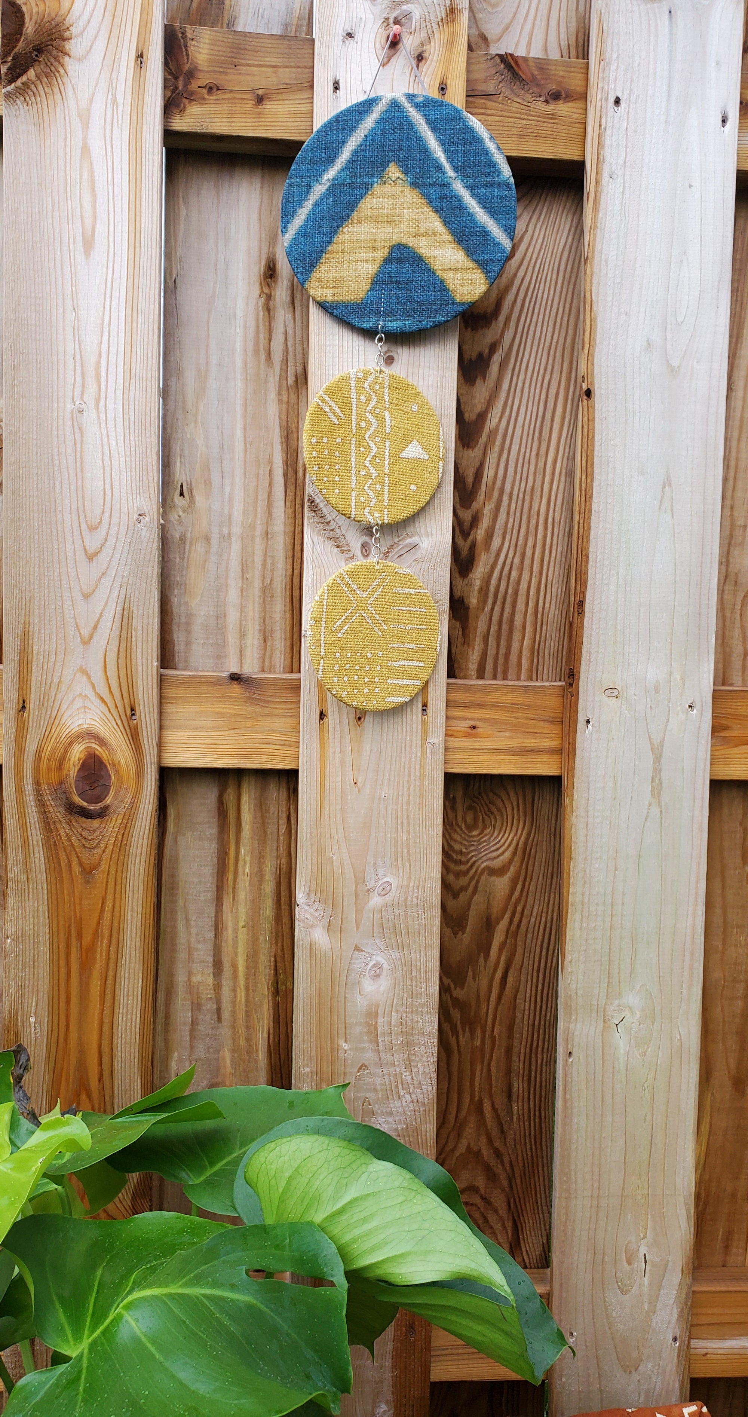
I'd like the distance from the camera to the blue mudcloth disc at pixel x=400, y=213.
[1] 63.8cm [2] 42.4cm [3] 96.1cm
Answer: [3]
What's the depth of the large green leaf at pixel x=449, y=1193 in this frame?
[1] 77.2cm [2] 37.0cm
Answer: [1]
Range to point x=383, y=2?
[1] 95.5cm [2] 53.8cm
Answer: [1]
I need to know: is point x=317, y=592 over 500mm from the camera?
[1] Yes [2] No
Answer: [1]
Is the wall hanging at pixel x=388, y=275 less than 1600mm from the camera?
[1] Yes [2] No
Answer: [1]
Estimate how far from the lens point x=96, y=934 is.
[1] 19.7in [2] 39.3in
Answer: [2]
